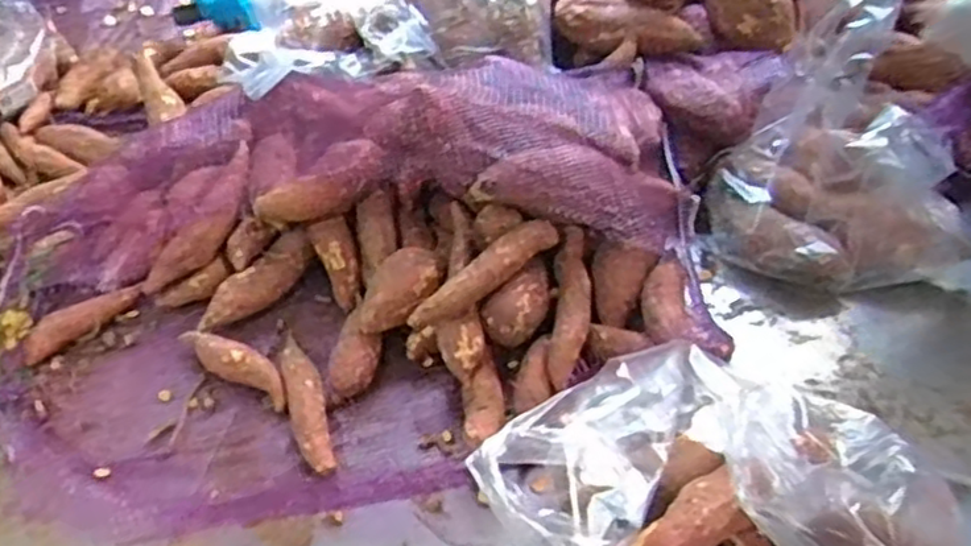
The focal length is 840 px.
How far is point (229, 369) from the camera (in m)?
0.861
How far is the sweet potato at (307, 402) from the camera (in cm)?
84.0
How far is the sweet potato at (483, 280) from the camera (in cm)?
83.5
